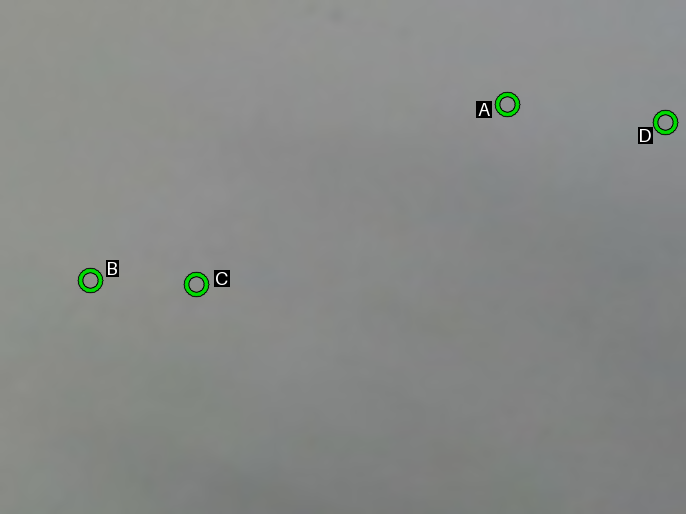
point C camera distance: 16.3 centimeters.
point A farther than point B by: 2.5 centimeters.
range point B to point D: 10.3 centimeters.
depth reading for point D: 18.5 centimeters.
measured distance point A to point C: 6.7 centimeters.
